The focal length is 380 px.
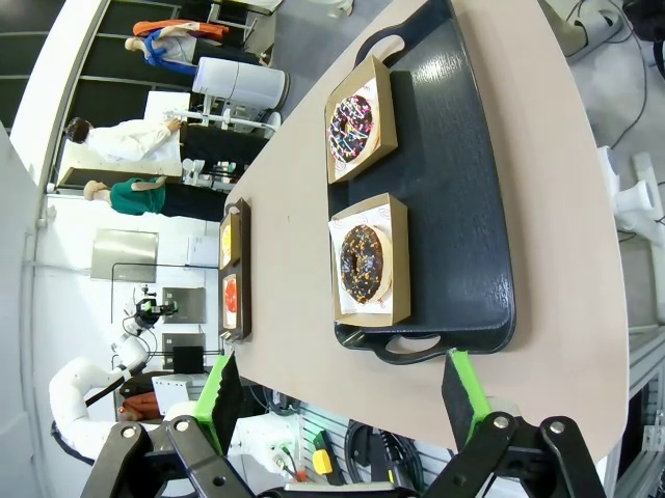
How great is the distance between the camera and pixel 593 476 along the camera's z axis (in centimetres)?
6.4

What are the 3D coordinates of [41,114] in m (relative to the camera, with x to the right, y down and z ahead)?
(-3.461, -1.702, 3.250)

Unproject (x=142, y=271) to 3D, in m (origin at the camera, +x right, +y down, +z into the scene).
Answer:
(-2.335, 0.160, 4.209)

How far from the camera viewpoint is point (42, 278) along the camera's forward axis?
137.94 inches

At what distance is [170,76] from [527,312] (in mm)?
5213

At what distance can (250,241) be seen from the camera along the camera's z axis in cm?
97.3

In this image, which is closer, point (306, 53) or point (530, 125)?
point (530, 125)

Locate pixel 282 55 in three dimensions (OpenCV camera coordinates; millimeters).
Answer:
(-547, -2162, 3587)

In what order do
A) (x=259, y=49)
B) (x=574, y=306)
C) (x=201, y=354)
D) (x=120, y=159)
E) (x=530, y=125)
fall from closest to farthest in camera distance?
(x=574, y=306) → (x=530, y=125) → (x=120, y=159) → (x=201, y=354) → (x=259, y=49)

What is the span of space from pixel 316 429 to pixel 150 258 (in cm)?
404.3

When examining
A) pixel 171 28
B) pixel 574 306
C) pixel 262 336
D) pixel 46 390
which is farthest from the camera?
pixel 46 390

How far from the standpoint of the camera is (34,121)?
125.77 inches

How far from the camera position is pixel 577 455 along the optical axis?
2.85 inches

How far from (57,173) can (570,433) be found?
5.453 metres

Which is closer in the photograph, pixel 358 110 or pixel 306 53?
pixel 358 110

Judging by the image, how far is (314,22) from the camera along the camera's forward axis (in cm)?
292.1

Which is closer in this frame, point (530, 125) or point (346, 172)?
point (530, 125)

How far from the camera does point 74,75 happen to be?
3.643m

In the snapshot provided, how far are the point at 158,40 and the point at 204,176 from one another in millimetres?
1477

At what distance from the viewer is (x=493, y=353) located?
286 millimetres

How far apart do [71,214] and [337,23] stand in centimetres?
373.8

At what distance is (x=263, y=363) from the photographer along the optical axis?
2.790 ft

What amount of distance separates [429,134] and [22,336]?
445.2cm
